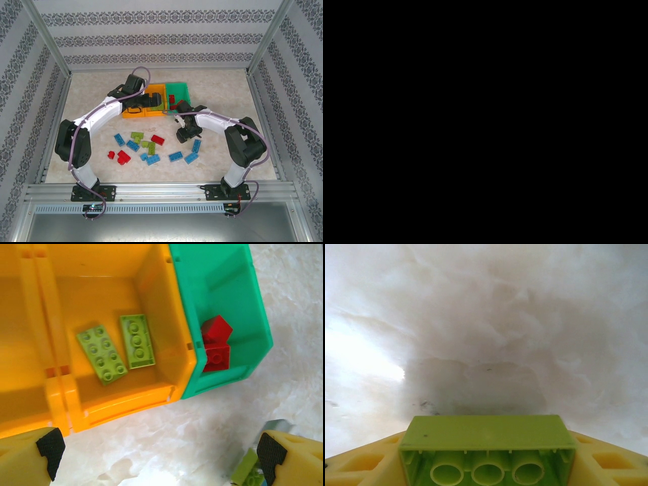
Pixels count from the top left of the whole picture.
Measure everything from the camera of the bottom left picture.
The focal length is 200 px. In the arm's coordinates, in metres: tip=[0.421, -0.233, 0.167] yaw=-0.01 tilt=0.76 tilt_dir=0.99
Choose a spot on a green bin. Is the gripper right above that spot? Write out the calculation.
Green bin: pixel (221, 284)
Spot straight below the gripper: (106, 418)
Error right in the image ≈ 0.157 m
Error up in the image ≈ 0.186 m
Image right, in the arm's axes = (cos(yaw), sin(yaw)) = (cos(-0.01), sin(-0.01)) = (1.000, -0.010)
Image up, in the arm's axes = (-sin(yaw), cos(yaw)) = (0.010, 1.000)
Move = error right × image right + error up × image up = 0.157 × (1.000, -0.010) + 0.186 × (0.010, 1.000) = (0.159, 0.184) m
Goal = tip + move = (0.421, -0.233) + (0.159, 0.184) = (0.580, -0.049) m
Distance to move = √(0.159² + 0.184²) = 0.243 m
Lined up (within 0.02 m)? 0.243 ≥ 0.02, so no
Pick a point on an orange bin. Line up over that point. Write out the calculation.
Orange bin: pixel (151, 273)
Spot straight below the gripper: (106, 418)
Error right in the image ≈ 0.036 m
Error up in the image ≈ 0.154 m
Image right, in the arm's axes = (cos(yaw), sin(yaw)) = (cos(-0.01), sin(-0.01)) = (1.000, -0.010)
Image up, in the arm's axes = (-sin(yaw), cos(yaw)) = (0.010, 1.000)
Move = error right × image right + error up × image up = 0.036 × (1.000, -0.010) + 0.154 × (0.010, 1.000) = (0.038, 0.154) m
Goal = tip + move = (0.421, -0.233) + (0.038, 0.154) = (0.459, -0.079) m
Distance to move = √(0.038² + 0.154²) = 0.159 m
Lined up before moving (within 0.02 m)? 0.159 ≥ 0.02, so no
